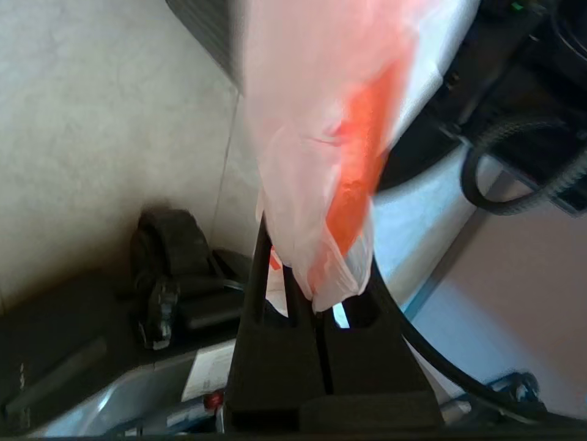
Prompt: what is distance between pixel (x=7, y=342) and pixel (x=92, y=171)
Answer in centimetres.
Response: approx. 20.9 centimetres

Prompt: Depth reading at pixel (x=502, y=318) (centimetres)?
Response: approx. 115.3 centimetres

Prompt: Which is farther from the spot the photo was taken from, pixel (x=213, y=222) or pixel (x=220, y=336)?
Response: pixel (x=213, y=222)

Prompt: I'd like the distance from the camera to pixel (x=547, y=362). Answer in centimetres.
Response: approx. 107.4 centimetres

Prompt: Judge whether pixel (x=92, y=171) lies more than 100 centimetres away from the camera. True or false?
Response: false

Prompt: From where the camera sits, does pixel (x=7, y=342) lie nearer than pixel (x=518, y=305)? True or false?
Response: true

